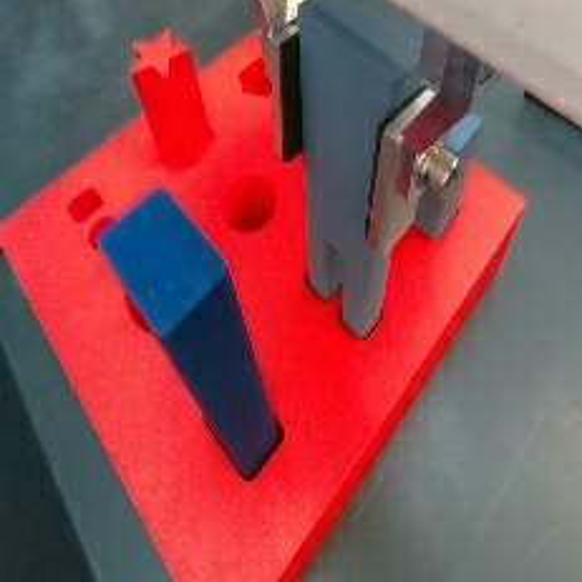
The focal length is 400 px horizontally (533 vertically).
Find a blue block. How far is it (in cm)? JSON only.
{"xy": [177, 280], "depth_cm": 9.4}
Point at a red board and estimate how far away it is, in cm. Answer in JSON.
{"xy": [336, 396], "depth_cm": 18.5}
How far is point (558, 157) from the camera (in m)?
0.315
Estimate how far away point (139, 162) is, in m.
0.261
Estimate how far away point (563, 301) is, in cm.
25.8
